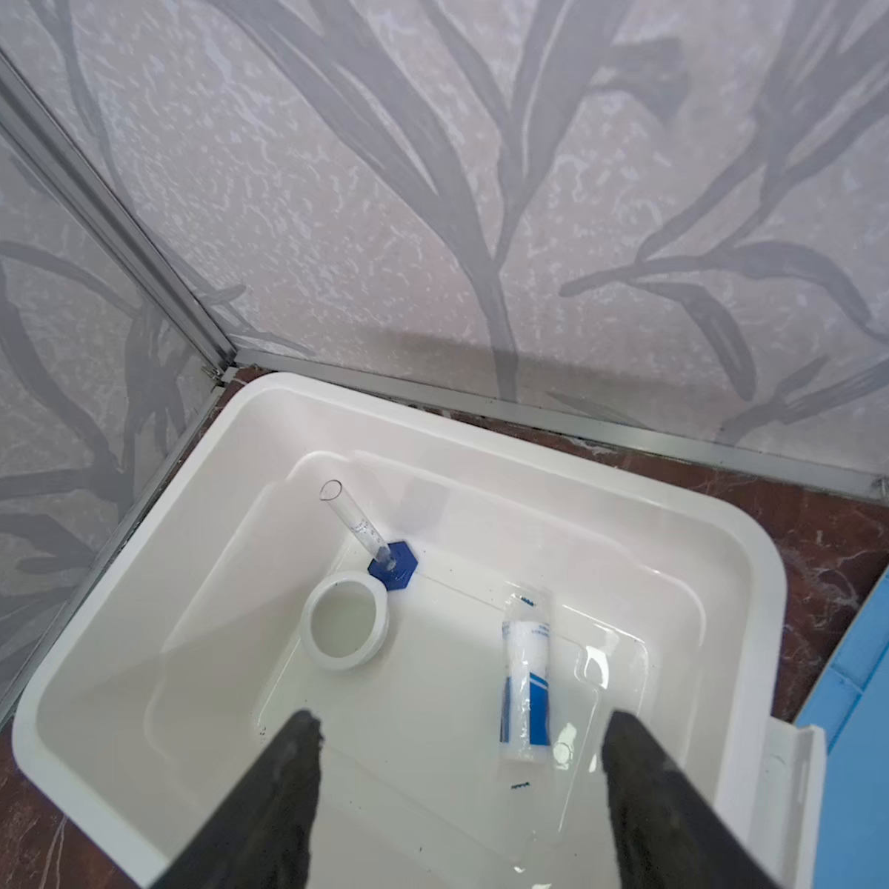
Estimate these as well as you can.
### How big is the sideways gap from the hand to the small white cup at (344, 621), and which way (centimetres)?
8.3 cm to the left

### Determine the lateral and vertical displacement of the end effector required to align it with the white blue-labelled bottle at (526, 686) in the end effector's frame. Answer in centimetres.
5.1 cm to the right / 19.9 cm down

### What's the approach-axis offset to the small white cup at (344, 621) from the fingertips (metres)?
0.235 m

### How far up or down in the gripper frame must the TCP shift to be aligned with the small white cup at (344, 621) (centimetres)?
20.5 cm down

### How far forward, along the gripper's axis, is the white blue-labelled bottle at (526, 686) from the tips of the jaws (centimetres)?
17.2 cm

